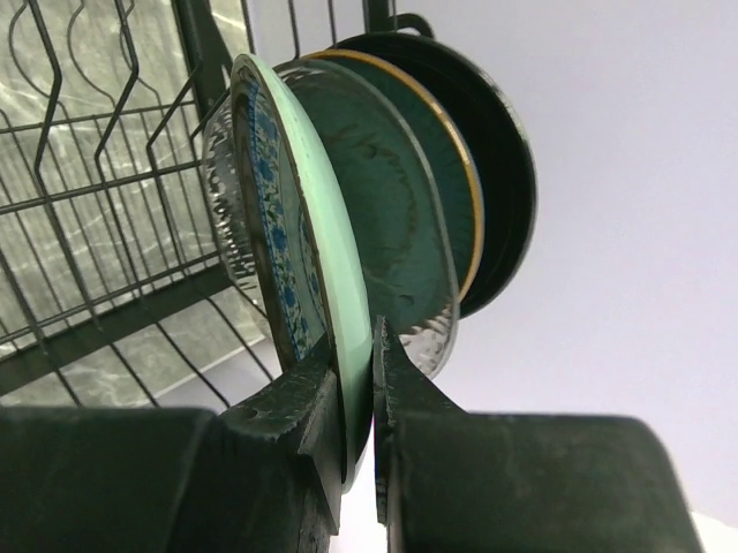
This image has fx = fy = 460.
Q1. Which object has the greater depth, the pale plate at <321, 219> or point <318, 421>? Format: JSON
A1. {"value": "pale plate at <321, 219>"}

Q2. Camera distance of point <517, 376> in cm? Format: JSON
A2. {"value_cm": 39.7}

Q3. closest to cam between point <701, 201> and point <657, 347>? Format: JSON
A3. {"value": "point <701, 201>"}

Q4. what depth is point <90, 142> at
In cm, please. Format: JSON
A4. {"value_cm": 34.0}

